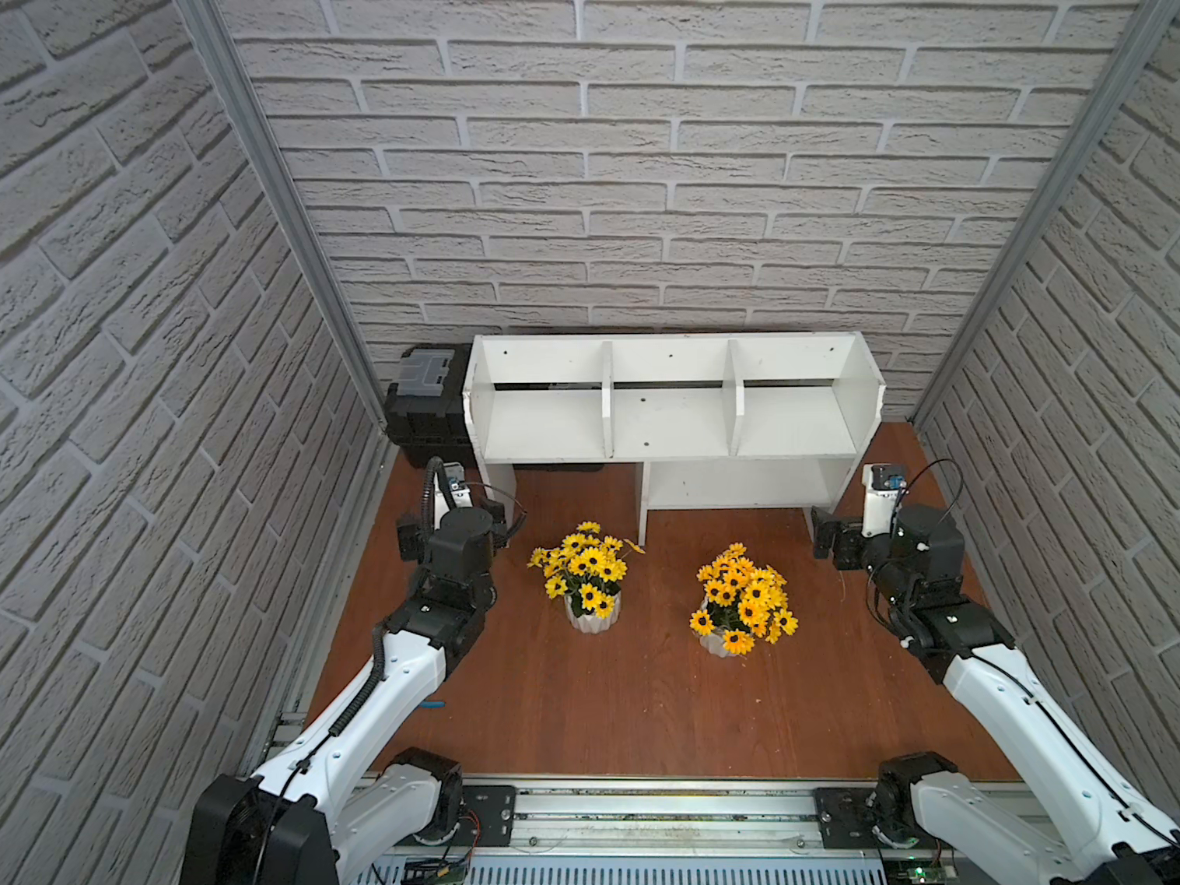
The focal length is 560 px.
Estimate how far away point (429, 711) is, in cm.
84.5
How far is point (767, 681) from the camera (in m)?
0.88
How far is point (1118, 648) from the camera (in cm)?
76.9
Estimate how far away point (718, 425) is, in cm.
89.4
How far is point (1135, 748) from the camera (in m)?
0.75
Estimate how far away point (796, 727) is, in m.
0.83
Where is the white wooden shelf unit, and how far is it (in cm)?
(713, 418), 89.4 cm
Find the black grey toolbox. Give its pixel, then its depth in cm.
(425, 410), 102.6 cm
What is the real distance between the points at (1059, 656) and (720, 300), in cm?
80.8
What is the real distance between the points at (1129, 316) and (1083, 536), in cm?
31.1
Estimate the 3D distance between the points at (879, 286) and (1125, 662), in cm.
68.9
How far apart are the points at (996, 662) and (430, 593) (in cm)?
57.7
